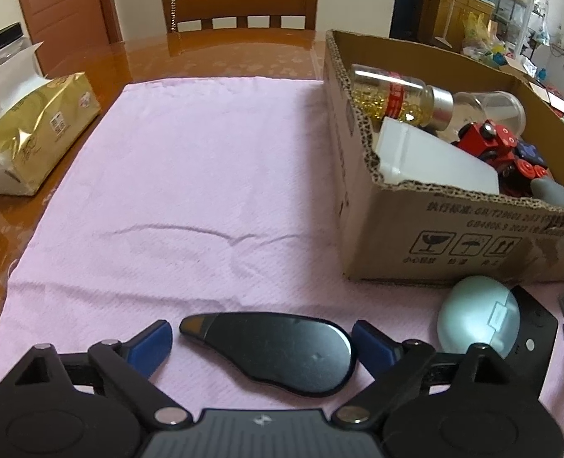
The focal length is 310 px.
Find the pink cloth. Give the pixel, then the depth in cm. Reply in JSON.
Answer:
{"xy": [191, 188], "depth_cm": 21.4}

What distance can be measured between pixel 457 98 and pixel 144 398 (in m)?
0.293

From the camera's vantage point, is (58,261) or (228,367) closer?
(228,367)

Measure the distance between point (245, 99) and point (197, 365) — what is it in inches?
9.94

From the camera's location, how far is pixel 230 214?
200 mm

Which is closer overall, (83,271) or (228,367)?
(228,367)

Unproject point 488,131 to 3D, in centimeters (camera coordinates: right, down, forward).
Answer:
(13.8, -6.7, 16.6)

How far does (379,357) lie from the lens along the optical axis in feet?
0.368

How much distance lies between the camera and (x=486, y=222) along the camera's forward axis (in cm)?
12.4

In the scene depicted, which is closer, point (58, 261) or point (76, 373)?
point (76, 373)

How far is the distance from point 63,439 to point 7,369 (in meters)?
0.157

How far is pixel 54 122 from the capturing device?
0.218 meters

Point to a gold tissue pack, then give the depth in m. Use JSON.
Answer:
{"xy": [32, 134], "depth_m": 0.194}

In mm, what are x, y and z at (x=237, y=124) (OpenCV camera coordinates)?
(-38, -95, 266)

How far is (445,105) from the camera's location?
8.79 inches

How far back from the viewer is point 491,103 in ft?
0.723

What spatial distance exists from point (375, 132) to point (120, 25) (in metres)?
2.212

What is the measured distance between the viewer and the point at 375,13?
5.164 ft

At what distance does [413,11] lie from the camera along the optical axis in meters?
2.844

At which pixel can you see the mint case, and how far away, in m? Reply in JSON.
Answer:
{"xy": [478, 316], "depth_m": 0.138}
